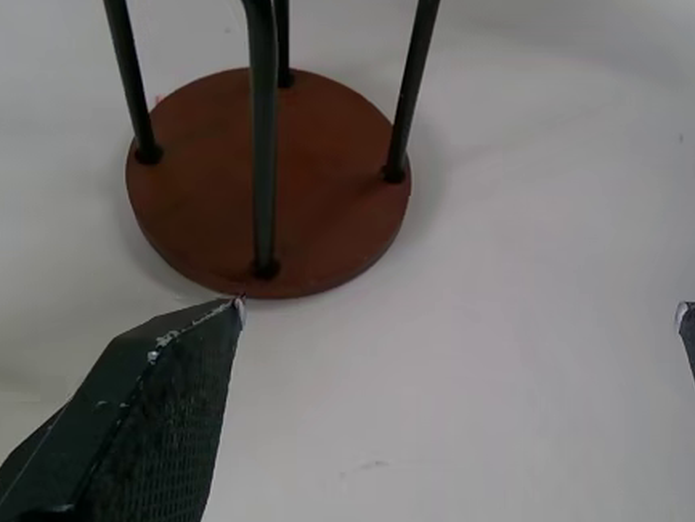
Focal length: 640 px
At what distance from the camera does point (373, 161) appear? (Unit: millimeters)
239mm
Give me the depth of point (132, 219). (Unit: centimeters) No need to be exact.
23cm
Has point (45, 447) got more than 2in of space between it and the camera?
yes
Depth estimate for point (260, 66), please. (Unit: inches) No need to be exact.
5in
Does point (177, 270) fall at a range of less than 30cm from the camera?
yes
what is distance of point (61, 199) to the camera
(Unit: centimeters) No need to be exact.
23cm
